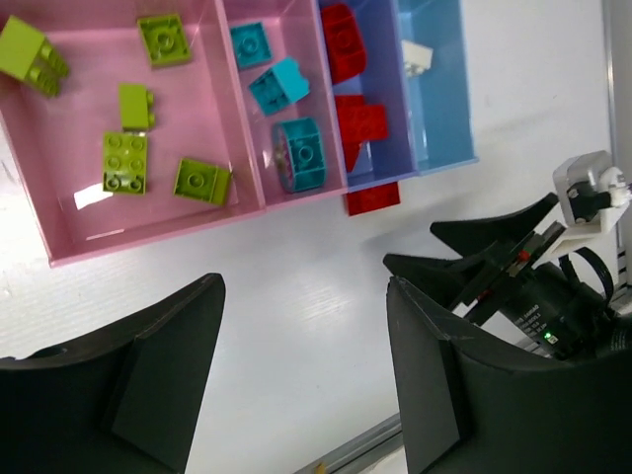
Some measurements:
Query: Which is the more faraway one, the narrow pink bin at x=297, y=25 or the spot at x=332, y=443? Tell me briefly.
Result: I think the spot at x=332, y=443.
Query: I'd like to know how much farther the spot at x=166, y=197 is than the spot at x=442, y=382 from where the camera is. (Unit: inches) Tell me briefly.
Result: Around 10.2 inches deeper.
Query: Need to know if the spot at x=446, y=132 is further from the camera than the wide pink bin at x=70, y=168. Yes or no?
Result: yes
